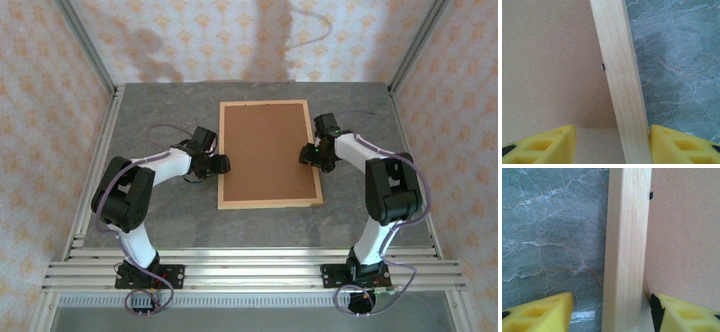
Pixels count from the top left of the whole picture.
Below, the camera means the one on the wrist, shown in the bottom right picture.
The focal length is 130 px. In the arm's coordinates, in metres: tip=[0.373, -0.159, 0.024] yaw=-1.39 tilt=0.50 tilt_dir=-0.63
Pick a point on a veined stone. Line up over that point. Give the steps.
Veined stone: at (553, 236)
Spot straight below the gripper: (611, 300)
Gap right in the picture ≈ -0.035 m
Gap up in the picture ≈ 0.045 m
Picture right, in the arm's axes = (cos(yaw), sin(yaw)) = (cos(-1.39), sin(-1.39)) = (0.180, -0.984)
Picture up, in the arm's axes = (-sin(yaw), cos(yaw)) = (0.984, 0.180)
Move = gap right × picture right + gap up × picture up = -0.035 × (0.180, -0.984) + 0.045 × (0.984, 0.180) = (0.038, 0.043) m
Target = tip + move = (0.373, -0.159) + (0.038, 0.043) = (0.411, -0.116) m
Distance to move = √(0.038² + 0.043²) = 0.057 m
Lined up to begin with (within 0.02 m)? 0.057 ≥ 0.02, so no
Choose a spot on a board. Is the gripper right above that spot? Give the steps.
Board: at (686, 236)
Spot straight below the gripper: (611, 300)
Gap right in the picture ≈ 0.078 m
Gap up in the picture ≈ 0.044 m
Picture right, in the arm's axes = (cos(yaw), sin(yaw)) = (cos(-1.39), sin(-1.39)) = (0.180, -0.984)
Picture up, in the arm's axes = (-sin(yaw), cos(yaw)) = (0.984, 0.180)
Move = gap right × picture right + gap up × picture up = 0.078 × (0.180, -0.984) + 0.044 × (0.984, 0.180) = (0.057, -0.069) m
Target = tip + move = (0.373, -0.159) + (0.057, -0.069) = (0.430, -0.228) m
Distance to move = √(0.057² + (-0.069)²) = 0.089 m
Lined up (within 0.02 m)? 0.089 ≥ 0.02, so no
